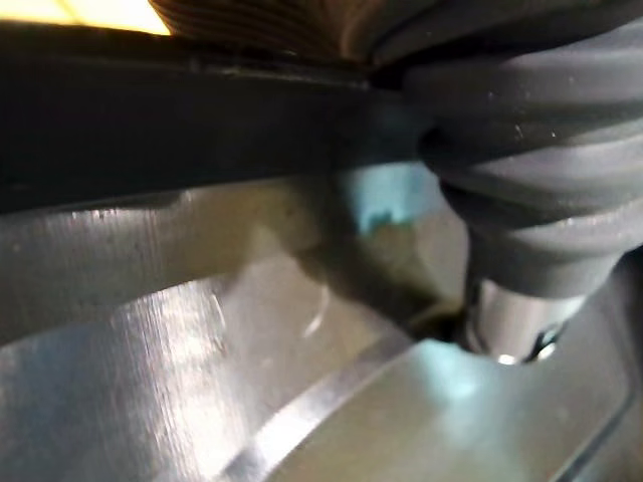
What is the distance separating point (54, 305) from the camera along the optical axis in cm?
6.1

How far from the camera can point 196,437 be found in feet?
0.259

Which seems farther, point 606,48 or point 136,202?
point 136,202

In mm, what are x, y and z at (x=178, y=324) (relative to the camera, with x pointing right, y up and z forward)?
(-37, -18, 74)

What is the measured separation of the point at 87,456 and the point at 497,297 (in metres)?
0.101

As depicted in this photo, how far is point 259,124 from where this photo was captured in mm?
73

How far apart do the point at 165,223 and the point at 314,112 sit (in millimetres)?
47

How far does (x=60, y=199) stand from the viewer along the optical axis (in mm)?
63

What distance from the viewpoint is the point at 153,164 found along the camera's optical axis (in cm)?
6.7

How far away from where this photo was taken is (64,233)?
63 millimetres

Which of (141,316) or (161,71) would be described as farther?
(141,316)

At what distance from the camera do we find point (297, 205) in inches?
3.77

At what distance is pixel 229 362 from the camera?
8.7 cm

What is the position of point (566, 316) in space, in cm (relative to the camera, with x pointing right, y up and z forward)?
(6.2, -1.8, 8.0)

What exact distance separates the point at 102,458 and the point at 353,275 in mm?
76

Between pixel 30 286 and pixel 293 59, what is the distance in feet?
0.221

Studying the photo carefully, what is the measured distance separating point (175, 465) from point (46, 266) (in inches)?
2.14

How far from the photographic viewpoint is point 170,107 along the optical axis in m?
0.054

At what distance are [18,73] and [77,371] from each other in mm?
54

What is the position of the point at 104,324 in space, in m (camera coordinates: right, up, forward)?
(-0.048, -0.016, 0.066)

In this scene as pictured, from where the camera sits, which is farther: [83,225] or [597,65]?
[83,225]
